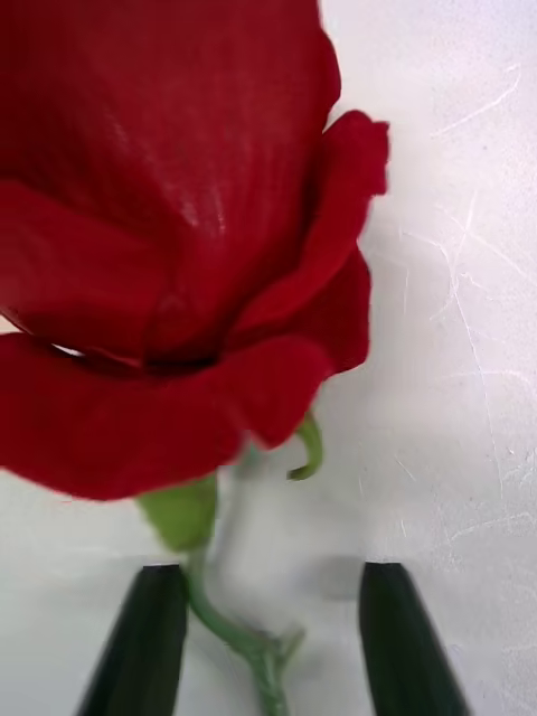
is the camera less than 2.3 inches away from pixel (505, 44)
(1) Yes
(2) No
2
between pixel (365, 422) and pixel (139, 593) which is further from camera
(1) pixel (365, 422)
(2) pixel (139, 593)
1
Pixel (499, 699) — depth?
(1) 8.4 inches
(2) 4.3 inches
2
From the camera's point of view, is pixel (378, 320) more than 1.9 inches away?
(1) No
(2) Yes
2
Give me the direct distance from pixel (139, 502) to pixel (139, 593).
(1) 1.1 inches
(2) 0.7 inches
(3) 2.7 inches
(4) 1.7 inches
1
